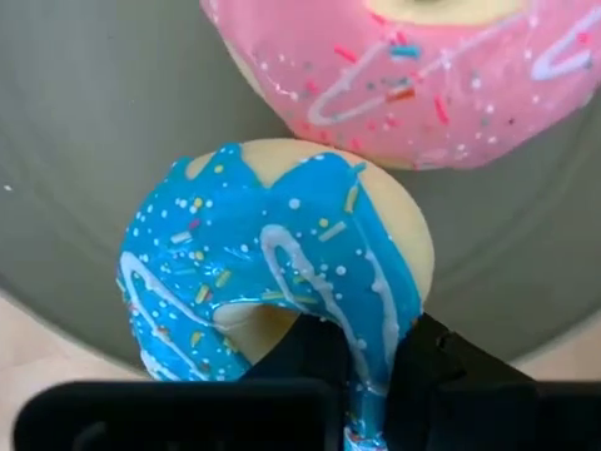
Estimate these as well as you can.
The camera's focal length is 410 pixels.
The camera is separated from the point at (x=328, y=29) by 7 cm.
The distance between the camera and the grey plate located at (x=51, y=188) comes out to 12 cm.
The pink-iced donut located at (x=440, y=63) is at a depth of 7 cm.
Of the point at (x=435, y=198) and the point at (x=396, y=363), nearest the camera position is the point at (x=396, y=363).
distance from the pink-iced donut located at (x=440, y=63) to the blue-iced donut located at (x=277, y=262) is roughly 5 cm
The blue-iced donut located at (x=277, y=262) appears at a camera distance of 8 cm.
